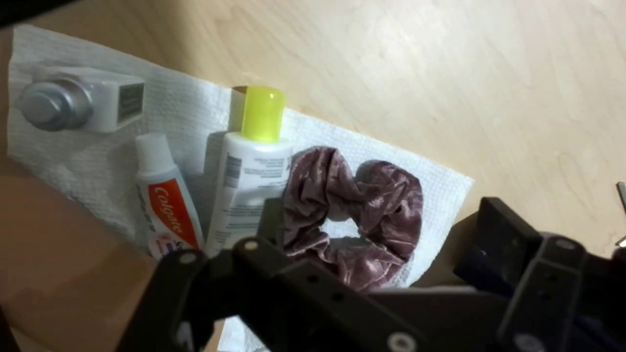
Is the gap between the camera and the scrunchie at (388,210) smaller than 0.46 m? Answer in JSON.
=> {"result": true}
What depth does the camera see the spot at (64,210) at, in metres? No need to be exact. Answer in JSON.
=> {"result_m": 0.21}
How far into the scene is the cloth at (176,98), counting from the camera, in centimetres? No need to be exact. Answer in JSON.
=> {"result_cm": 21}
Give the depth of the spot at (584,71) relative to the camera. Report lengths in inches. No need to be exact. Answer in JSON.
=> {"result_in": 10}
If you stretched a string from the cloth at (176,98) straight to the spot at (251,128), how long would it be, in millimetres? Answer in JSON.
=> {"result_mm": 49}
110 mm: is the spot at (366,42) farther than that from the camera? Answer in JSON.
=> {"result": true}
